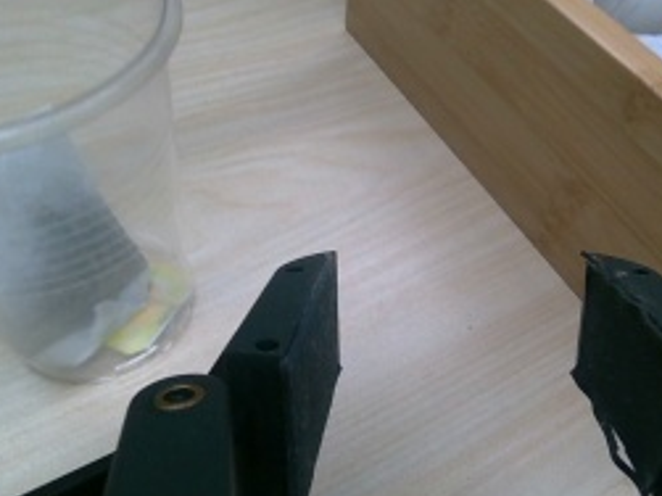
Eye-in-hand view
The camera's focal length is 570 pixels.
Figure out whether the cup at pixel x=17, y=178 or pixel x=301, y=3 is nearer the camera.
The cup at pixel x=17, y=178
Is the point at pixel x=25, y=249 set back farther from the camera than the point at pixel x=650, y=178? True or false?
False
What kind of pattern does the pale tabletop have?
Light wood grain
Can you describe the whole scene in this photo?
A clear plastic cup with a greyish item and something yellow inside stands on a pale wooden surface at the left. Part of a brown wooden box or tray is at the upper right. Two dark gripper fingers reach in from the bottom and right edges.
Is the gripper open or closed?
Open
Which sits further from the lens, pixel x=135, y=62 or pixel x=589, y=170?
Pixel x=589, y=170
